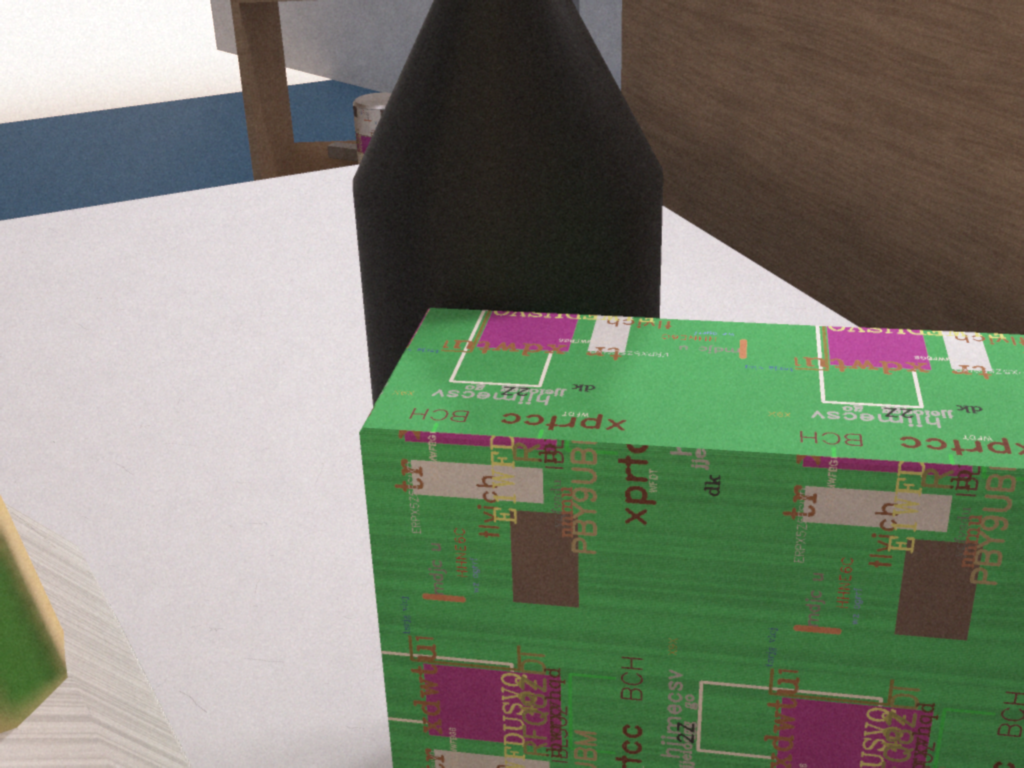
viewer distance to the surface at x=390, y=75 (cm) ... 431.6
the surface at x=385, y=357 depth from viewpoint (cm) ... 35.9
distance between the surface at x=699, y=708 and the surface at x=390, y=75 (cm) ... 420.2
the surface at x=493, y=371 depth from viewpoint (cm) ... 29.5
depth at the surface at x=926, y=708 (cm) ... 28.1
range to the surface at x=699, y=708 (cm) ... 29.2
